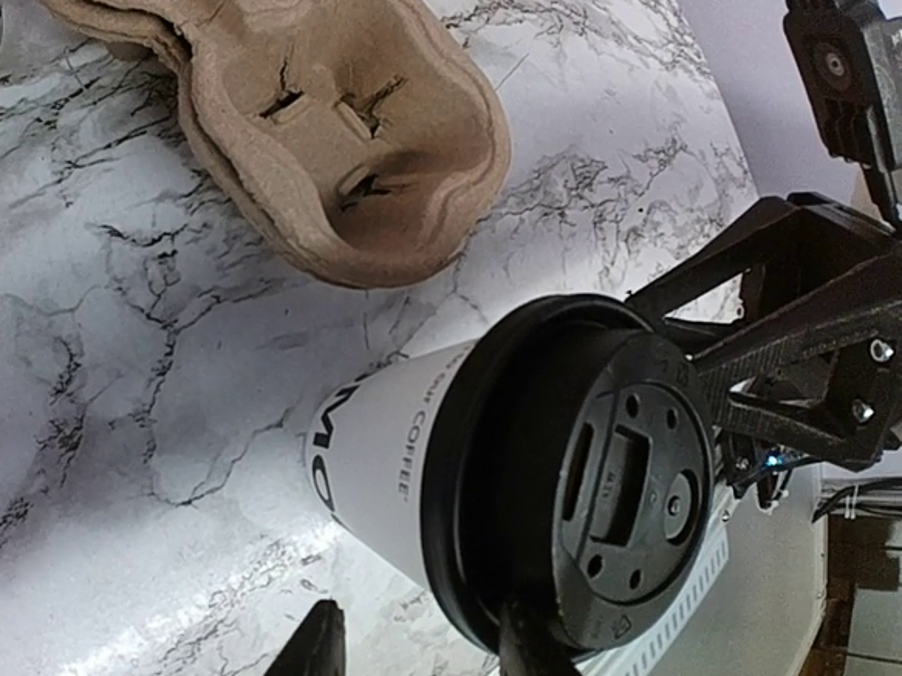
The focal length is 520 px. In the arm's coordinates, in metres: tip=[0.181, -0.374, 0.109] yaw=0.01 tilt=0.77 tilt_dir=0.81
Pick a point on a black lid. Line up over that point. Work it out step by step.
Black lid: at (567, 494)
Where the gripper would land: (265, 519)
Offset right in the image ~ 0.017 m
Offset up in the image ~ 0.027 m
Image right, in the arm's axes = (cos(yaw), sin(yaw)) = (cos(0.01), sin(0.01)) = (1.000, 0.010)
Image up, in the arm's axes = (-sin(yaw), cos(yaw)) = (-0.010, 1.000)
Move = offset right * image right + offset up * image up = 0.017 * (1.000, 0.010) + 0.027 * (-0.010, 1.000) = (0.017, 0.027) m
Target = tip + move = (0.181, -0.374) + (0.017, 0.027) = (0.198, -0.347) m
Length of the move = sqrt(0.017**2 + 0.027**2) = 0.032 m
Lined up before moving (within 0.02 m)? 0.032 >= 0.02, so no
